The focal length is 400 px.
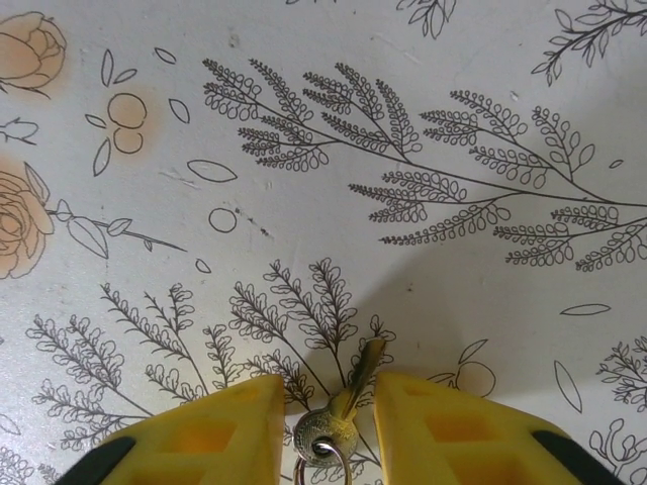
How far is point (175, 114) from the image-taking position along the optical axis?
0.287ft

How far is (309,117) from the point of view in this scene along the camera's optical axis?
0.087 metres

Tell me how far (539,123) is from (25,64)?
0.376 ft

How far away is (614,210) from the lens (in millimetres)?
87

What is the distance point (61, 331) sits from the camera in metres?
0.094

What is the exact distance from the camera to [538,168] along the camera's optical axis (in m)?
0.086

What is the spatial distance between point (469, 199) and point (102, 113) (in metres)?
0.085

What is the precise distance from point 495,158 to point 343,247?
39mm

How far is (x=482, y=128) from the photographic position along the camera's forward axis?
0.282 feet

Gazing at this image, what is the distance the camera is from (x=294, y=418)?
3.72 inches

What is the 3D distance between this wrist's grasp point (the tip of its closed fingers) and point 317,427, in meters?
0.009

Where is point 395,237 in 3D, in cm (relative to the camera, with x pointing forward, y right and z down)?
(8.9, 1.6, -0.1)

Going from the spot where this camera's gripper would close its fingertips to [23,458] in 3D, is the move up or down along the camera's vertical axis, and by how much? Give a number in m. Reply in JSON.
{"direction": "down", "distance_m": 0.018}

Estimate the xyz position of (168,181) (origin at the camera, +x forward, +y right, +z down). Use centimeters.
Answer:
(8.9, -3.6, -1.4)

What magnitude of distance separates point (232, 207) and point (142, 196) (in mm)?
21

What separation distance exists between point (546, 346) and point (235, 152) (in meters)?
0.084

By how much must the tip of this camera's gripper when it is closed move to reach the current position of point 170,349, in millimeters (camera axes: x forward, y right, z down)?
(0, -38, -10)

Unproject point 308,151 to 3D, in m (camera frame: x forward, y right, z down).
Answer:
(0.088, -0.004, -0.020)

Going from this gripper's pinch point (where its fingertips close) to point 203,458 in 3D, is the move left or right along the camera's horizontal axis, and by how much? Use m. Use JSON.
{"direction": "left", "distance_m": 0.020}

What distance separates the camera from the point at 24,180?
0.090 meters

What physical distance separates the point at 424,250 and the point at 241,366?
0.166 ft

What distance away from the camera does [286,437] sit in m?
0.095
